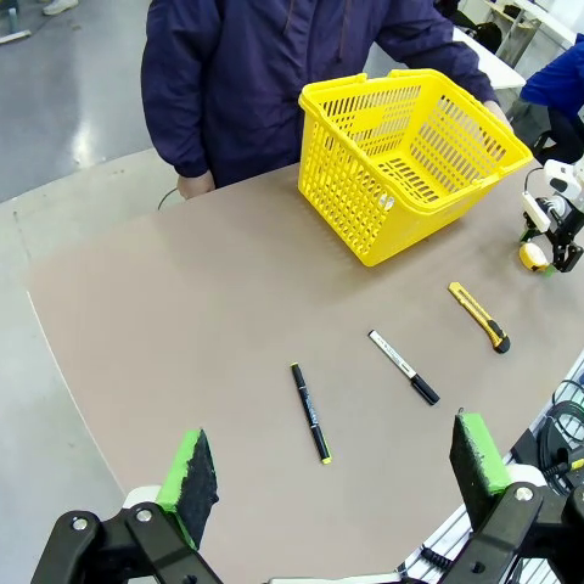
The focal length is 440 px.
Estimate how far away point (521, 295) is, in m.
0.752
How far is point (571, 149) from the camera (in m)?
2.377
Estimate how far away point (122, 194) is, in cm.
172.9
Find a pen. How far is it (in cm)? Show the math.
Position in the image: (416, 380)
Opposite edges: (370, 331), (435, 402)
Apparent size = √((435 - 370)² + (402 - 331)²) = 96 px
Real size ≈ 13.7 cm
Distance from the camera = focal length · real size / apparent size = 440 · 13.7 / 96 = 62.8 cm
